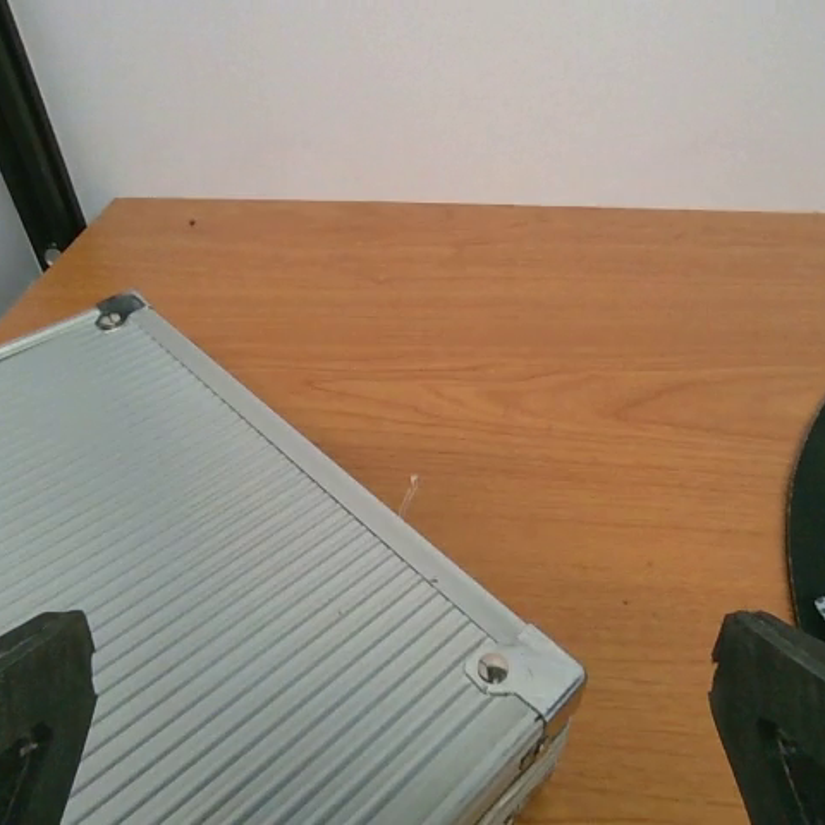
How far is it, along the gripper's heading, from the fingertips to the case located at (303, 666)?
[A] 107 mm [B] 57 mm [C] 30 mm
[C]
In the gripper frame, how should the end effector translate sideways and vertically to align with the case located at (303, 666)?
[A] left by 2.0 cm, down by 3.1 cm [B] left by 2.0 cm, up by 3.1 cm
[A]
